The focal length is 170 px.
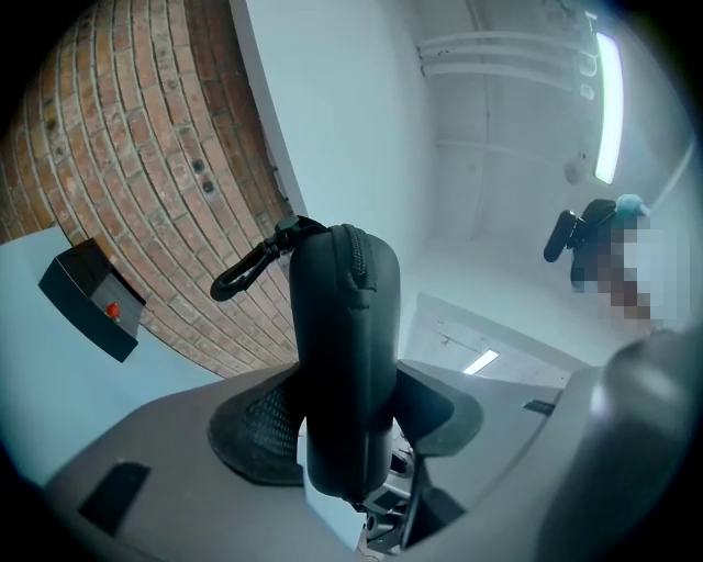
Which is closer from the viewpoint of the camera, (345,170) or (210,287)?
(210,287)

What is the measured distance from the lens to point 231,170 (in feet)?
1.34

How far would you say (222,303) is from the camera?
20.89 inches

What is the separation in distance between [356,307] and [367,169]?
84.4cm

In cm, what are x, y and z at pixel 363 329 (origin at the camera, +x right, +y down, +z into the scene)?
(0.7, 2.4, 7.7)

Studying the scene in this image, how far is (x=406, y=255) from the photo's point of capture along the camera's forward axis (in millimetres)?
1501

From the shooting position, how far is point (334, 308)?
76 millimetres

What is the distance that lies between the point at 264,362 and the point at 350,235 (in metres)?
0.95

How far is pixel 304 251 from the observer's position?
0.263 ft

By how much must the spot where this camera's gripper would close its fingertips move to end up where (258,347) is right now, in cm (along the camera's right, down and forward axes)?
(-44.8, 27.8, 61.1)

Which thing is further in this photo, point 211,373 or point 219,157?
point 211,373

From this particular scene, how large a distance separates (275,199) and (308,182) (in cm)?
15.4

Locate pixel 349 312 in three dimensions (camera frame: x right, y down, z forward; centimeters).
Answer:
(0.1, 1.5, 7.6)

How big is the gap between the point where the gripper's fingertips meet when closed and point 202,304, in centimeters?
63.6

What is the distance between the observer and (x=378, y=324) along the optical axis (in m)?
0.08

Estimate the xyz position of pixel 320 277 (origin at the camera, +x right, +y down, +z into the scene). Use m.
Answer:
(-0.013, -0.001, 0.076)

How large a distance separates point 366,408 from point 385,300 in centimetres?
6.3

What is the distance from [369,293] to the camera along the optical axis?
0.08m

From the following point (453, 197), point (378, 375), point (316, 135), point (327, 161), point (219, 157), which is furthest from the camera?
point (453, 197)

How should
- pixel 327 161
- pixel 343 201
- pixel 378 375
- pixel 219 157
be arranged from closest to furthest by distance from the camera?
pixel 378 375
pixel 219 157
pixel 327 161
pixel 343 201

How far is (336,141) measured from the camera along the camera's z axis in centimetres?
52.5

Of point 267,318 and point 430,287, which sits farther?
point 430,287

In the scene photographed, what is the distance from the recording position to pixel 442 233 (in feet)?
6.80

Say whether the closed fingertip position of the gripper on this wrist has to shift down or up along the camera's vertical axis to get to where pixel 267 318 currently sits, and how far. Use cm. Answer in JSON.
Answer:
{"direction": "down", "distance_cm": 12.9}

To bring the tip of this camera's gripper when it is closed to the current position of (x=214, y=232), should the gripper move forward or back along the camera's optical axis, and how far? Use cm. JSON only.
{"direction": "forward", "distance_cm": 33.1}

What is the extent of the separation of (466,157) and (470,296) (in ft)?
4.77
